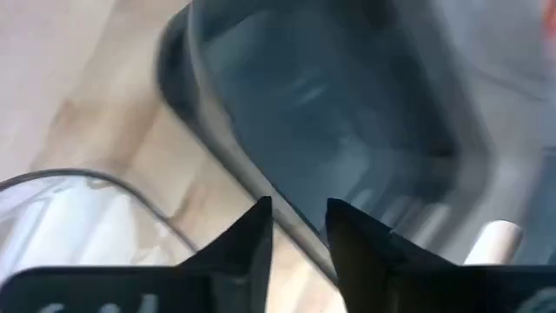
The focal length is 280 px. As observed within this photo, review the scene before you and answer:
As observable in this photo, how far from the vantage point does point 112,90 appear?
0.18 m

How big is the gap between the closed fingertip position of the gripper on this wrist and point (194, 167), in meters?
0.12

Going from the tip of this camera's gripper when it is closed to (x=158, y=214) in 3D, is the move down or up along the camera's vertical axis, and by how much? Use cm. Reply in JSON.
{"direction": "down", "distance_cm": 2.2}

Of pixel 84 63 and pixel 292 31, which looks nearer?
pixel 84 63

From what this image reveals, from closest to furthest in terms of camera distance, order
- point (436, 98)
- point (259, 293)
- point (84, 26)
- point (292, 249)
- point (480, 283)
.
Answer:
point (480, 283), point (259, 293), point (84, 26), point (292, 249), point (436, 98)

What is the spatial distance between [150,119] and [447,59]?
0.989 ft

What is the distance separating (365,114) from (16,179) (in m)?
0.26

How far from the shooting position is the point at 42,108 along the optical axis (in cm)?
16.7

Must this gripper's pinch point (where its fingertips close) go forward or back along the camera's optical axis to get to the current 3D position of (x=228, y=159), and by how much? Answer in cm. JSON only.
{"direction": "forward", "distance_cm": 10.8}

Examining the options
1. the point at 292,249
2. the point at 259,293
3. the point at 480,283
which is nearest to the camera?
the point at 480,283

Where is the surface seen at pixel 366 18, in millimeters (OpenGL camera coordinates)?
(78, 124, -248)

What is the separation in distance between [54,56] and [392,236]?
20.4 cm

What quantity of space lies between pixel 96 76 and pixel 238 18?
10.2 centimetres

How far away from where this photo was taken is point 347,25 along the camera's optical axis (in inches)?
9.41

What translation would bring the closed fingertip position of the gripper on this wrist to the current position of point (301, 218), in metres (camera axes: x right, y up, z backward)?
(0.010, -0.034, -0.139)

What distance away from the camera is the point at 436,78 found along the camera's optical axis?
0.970 ft

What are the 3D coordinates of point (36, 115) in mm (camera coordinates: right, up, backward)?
(-143, 26, -166)

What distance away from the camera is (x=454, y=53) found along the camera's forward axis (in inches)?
11.99

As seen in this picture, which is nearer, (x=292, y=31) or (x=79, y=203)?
(x=79, y=203)

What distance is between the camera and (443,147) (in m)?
0.30

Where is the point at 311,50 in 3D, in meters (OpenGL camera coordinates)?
(0.027, 0.087, -0.227)

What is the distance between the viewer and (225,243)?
0.223 feet

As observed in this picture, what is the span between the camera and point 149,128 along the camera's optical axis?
7.63 inches

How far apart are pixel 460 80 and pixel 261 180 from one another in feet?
0.84

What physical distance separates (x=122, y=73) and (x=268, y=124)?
105 millimetres

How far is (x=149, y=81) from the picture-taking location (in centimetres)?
19.0

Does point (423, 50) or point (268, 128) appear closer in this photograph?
point (268, 128)
